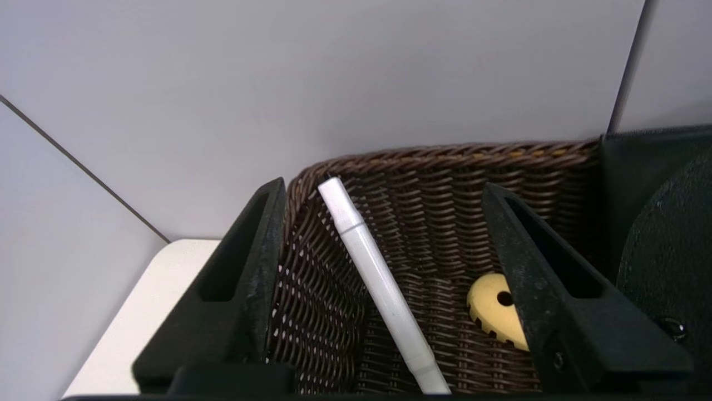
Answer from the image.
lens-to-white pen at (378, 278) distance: 0.202 metres
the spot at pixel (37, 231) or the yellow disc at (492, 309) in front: The yellow disc at (492, 309)
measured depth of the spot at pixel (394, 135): 0.216 metres
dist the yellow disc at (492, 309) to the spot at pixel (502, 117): 0.114 metres
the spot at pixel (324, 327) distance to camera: 0.224 metres
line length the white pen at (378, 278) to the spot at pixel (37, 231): 0.289 metres
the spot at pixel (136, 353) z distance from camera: 0.310 metres
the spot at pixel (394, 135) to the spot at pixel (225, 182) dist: 0.154 metres
